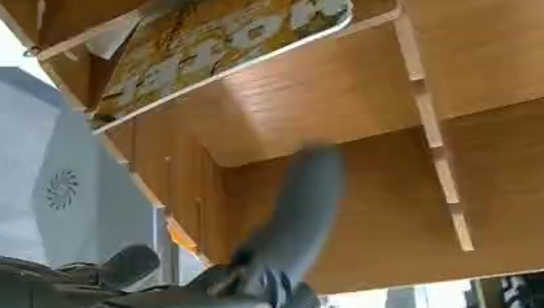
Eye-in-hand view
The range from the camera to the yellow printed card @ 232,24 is 11 centimeters.
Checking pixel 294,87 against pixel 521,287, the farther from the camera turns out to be pixel 521,287.
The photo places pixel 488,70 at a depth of 21 centimeters.
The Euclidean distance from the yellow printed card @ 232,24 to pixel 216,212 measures 14 centimeters.
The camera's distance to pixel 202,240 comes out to 23 centimeters.
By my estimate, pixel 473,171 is 22 centimeters from the camera.
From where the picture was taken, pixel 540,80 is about 22 centimeters away.
